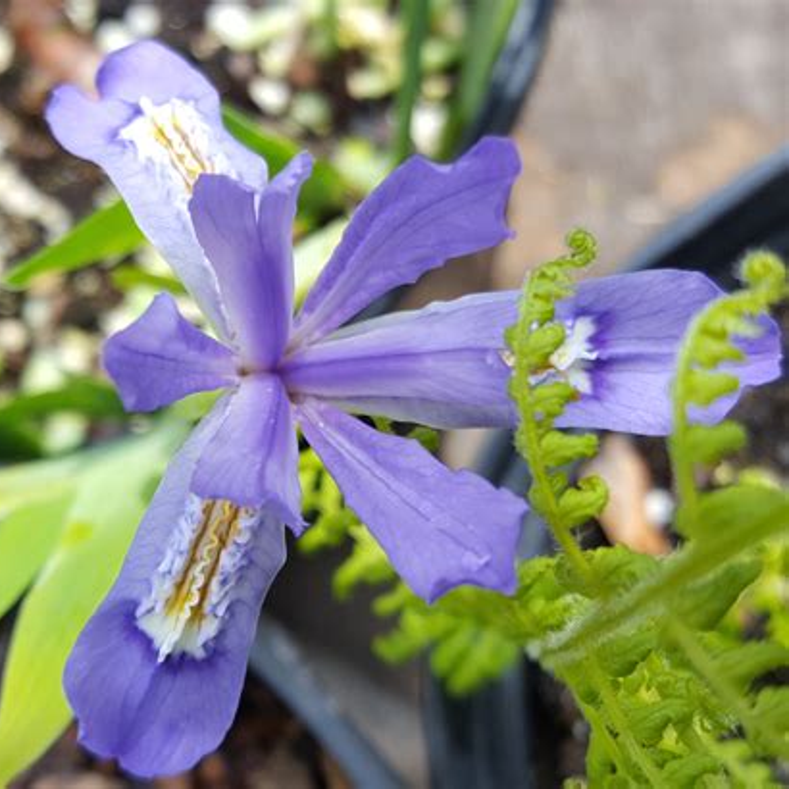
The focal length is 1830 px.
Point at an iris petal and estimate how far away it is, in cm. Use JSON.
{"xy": [176, 684], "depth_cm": 13.7}
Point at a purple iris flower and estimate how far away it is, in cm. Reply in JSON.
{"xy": [314, 383], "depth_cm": 14.5}
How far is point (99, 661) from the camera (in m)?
0.135
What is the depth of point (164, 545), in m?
0.139
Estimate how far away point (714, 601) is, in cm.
11.6
